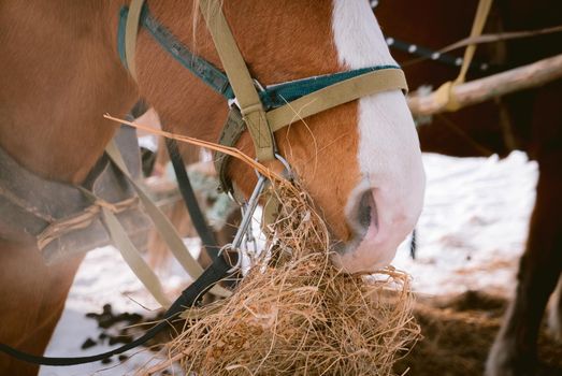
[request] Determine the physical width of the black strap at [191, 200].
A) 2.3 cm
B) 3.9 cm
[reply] A
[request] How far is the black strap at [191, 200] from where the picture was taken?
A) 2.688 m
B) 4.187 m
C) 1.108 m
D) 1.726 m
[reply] D
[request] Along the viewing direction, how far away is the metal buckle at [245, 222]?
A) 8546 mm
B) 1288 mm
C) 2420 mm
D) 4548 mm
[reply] B
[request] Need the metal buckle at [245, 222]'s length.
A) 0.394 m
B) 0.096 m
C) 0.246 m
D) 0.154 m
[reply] D
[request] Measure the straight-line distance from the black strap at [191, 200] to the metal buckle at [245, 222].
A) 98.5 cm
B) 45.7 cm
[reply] B
